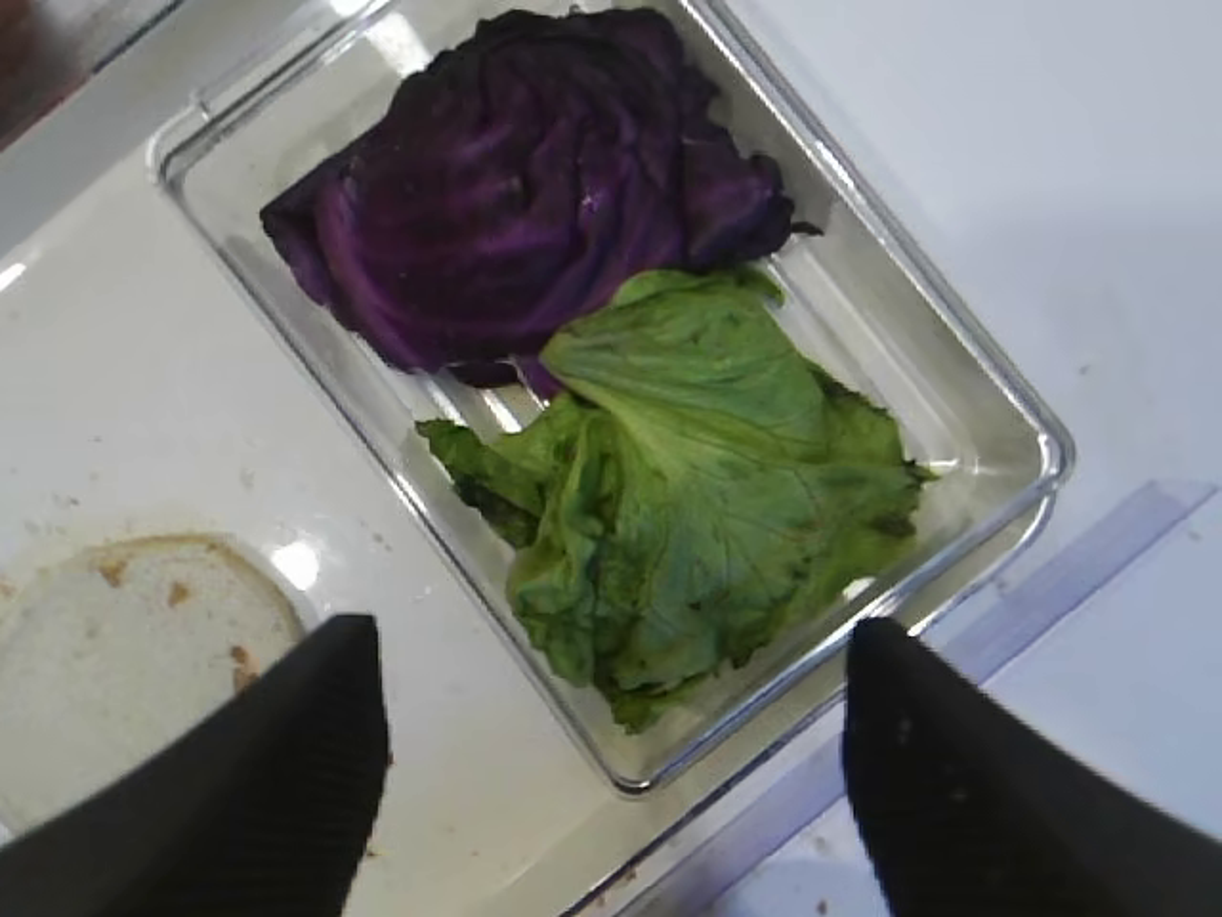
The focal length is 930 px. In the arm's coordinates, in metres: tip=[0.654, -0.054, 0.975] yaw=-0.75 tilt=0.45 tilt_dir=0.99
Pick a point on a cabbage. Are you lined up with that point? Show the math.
Cabbage: at (554, 163)
Going straight down, the gripper lands at: (647, 590)
Error right in the picture ≈ -0.024 m
Error up in the picture ≈ 0.105 m
Picture right, in the arm's axes = (cos(yaw), sin(yaw)) = (cos(-0.75), sin(-0.75)) = (0.732, -0.682)
Picture up, in the arm's axes = (-sin(yaw), cos(yaw)) = (0.682, 0.732)
Move = error right · picture right + error up · picture up = -0.024 · (0.732, -0.682) + 0.105 · (0.682, 0.732) = (0.054, 0.093) m
Goal = tip + move = (0.654, -0.054) + (0.054, 0.093) = (0.708, 0.039) m
Length of the move = √(0.054² + 0.093²) = 0.108 m
Lined up (within 0.02 m)? 0.108 ≥ 0.02, so no
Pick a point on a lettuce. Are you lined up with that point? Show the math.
Lettuce: at (694, 501)
Going straight down, the gripper lands at: (647, 590)
Error right in the picture ≈ 0.011 m
Error up in the picture ≈ 0.022 m
Picture right, in the arm's axes = (cos(yaw), sin(yaw)) = (cos(-0.75), sin(-0.75)) = (0.732, -0.682)
Picture up, in the arm's axes = (-sin(yaw), cos(yaw)) = (0.682, 0.732)
Move = error right · picture right + error up · picture up = 0.011 · (0.732, -0.682) + 0.022 · (0.682, 0.732) = (0.023, 0.009) m
Goal = tip + move = (0.654, -0.054) + (0.023, 0.009) = (0.677, -0.045) m
Length of the move = √(0.023² + 0.009²) = 0.025 m
Lined up (within 0.02 m)? 0.025 ≥ 0.02, so no
